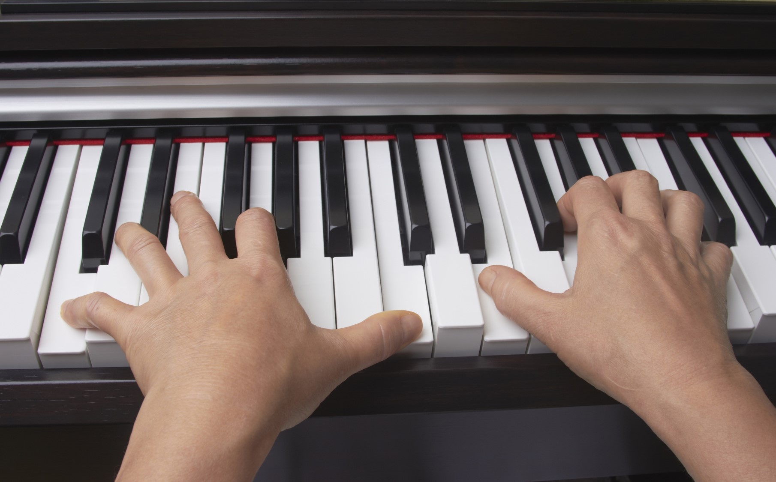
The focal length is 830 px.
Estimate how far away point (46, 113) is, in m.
0.56
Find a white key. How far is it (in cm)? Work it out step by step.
Pixel: (69, 274)
Edge pixels: (58, 367), (88, 145)
Span in pixels = sqrt((88 - 58)**2 + (367 - 145)**2) = 224 px
True span ~ 13.3 cm
Distance = focal length * true span / span in pixels = 830 * 13.3 / 224 = 49.3 cm
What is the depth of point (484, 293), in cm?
50.3
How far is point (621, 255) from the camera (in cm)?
49.0
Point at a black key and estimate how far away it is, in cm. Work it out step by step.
Pixel: (104, 204)
Edge pixels: (90, 272), (118, 133)
Span in pixels = sqrt((118 - 90)**2 + (272 - 133)**2) = 142 px
True span ~ 9.0 cm
Distance = focal length * true span / span in pixels = 830 * 9.0 / 142 = 52.6 cm
